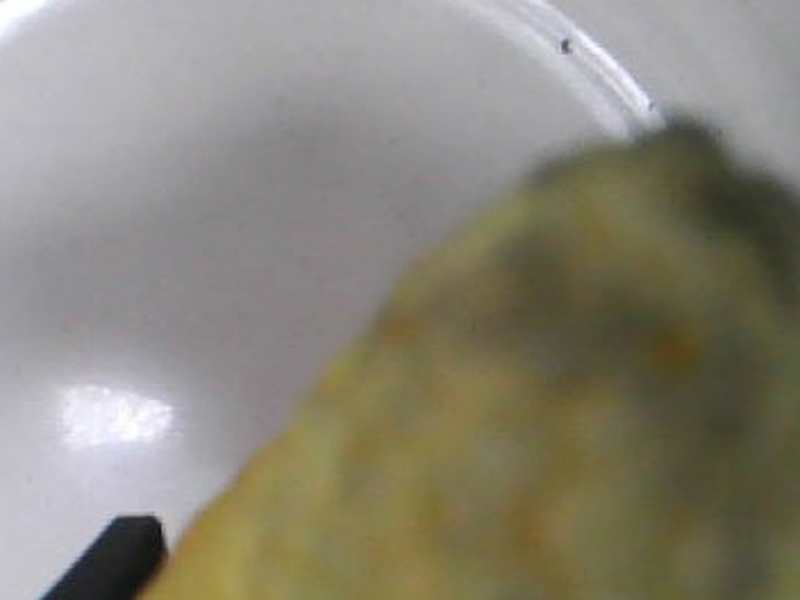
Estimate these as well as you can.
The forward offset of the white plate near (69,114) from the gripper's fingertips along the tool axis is 6.2cm.
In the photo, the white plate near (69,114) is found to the left of the gripper.
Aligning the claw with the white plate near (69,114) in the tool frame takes 4.1cm left and 3.7cm up.
